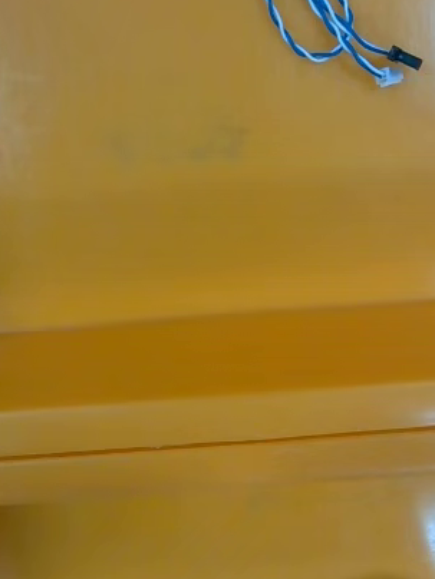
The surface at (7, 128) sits 21cm from the camera.
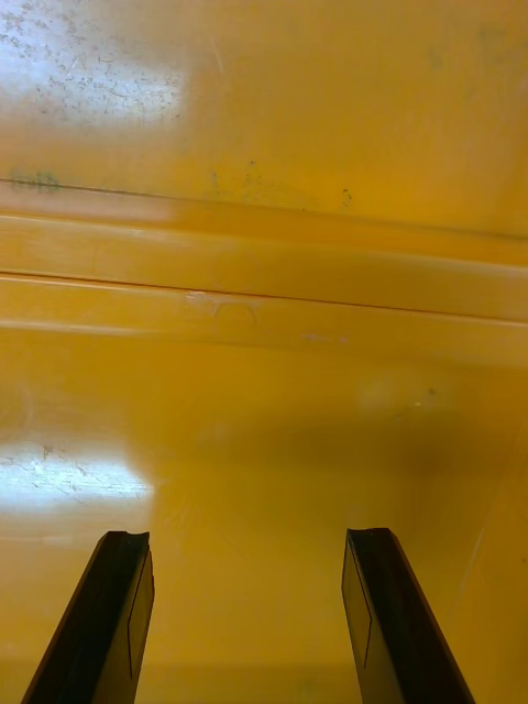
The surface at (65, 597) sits 24cm from the camera.
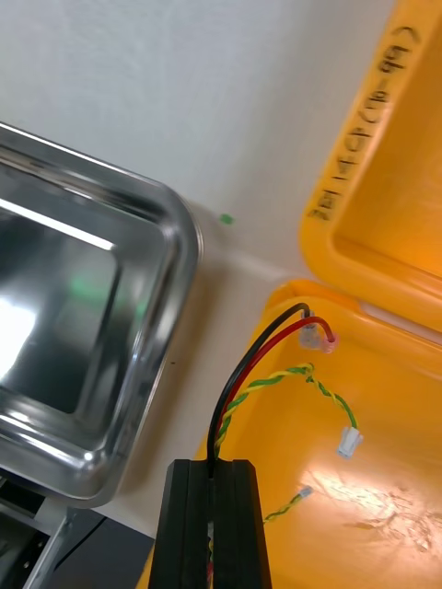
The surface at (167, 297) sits 23cm from the camera.
